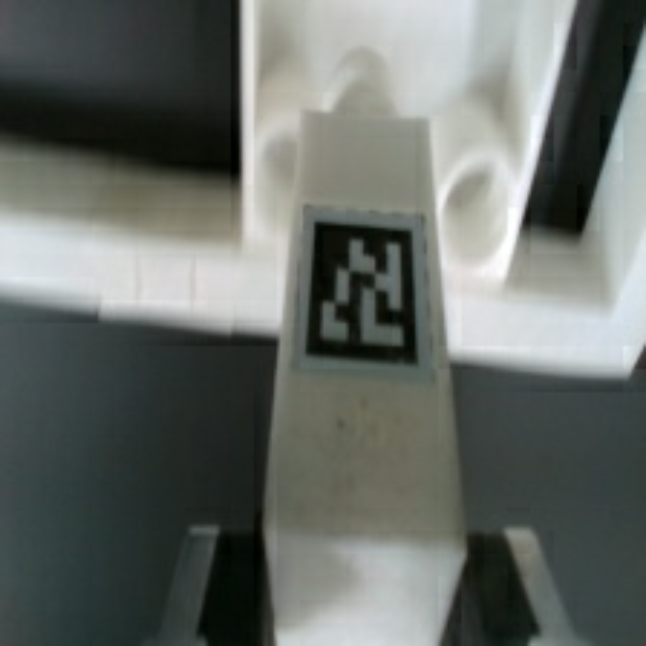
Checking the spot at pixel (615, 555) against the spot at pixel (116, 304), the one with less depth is the spot at pixel (116, 304).
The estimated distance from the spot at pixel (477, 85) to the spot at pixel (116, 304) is 0.15 m.
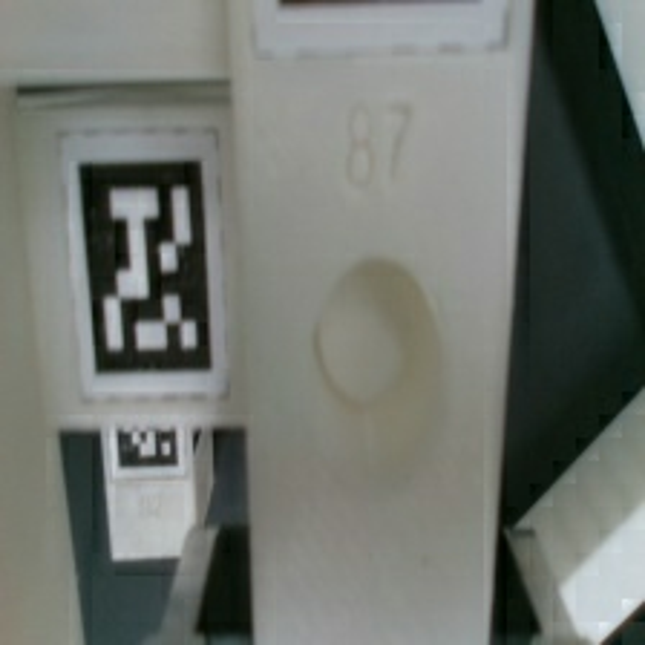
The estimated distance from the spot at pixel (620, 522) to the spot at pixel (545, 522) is 0.03 m.
